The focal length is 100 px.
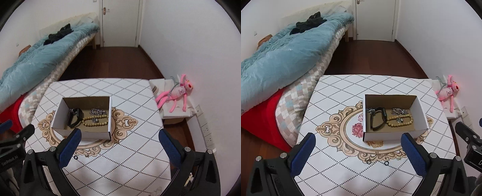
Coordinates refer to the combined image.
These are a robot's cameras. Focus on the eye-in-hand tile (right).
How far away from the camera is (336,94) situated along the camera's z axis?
38.6cm

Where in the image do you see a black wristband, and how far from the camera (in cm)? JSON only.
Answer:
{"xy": [378, 120], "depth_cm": 31.6}

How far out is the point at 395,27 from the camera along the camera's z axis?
5.698 feet

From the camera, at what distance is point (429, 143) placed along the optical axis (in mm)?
258

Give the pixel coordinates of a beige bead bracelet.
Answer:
(400, 122)

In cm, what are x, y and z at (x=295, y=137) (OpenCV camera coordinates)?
(-24.0, 14.2, 30.2)

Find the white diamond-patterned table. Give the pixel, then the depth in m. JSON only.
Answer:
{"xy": [340, 98], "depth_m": 0.374}

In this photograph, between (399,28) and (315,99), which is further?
(399,28)

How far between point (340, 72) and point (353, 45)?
0.886 meters

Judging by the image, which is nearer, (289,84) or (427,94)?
(289,84)

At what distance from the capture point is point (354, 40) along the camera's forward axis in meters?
1.996

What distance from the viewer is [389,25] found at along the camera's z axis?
172.8 centimetres

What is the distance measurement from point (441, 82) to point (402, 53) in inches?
42.70

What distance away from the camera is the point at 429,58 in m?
0.983

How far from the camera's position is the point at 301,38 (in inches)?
17.30

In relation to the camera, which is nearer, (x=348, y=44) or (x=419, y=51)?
(x=419, y=51)

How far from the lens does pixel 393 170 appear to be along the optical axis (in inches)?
8.52

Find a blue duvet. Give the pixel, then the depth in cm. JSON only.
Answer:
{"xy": [280, 61], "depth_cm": 31.0}

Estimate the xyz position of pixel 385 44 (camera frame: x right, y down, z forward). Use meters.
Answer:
(0.493, -1.092, 1.876)

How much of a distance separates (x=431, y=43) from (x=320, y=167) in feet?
4.622

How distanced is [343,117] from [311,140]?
229 mm

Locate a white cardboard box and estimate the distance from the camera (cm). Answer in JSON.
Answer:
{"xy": [422, 113], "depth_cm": 26.0}
